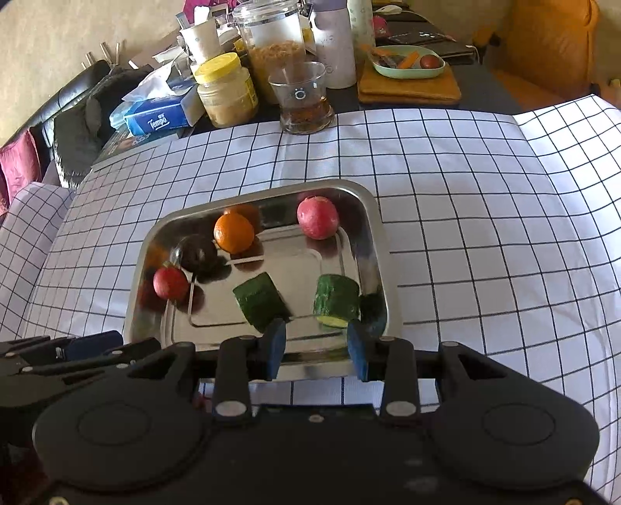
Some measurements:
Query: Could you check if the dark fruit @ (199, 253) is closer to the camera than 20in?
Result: Yes.
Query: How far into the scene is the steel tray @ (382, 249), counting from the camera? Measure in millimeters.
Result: 238mm.
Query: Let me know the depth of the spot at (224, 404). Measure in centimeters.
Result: 5.7cm.
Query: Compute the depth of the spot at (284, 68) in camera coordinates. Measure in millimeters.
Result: 349mm.
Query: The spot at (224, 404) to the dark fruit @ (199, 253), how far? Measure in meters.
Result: 0.241m.
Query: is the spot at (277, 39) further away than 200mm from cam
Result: Yes.
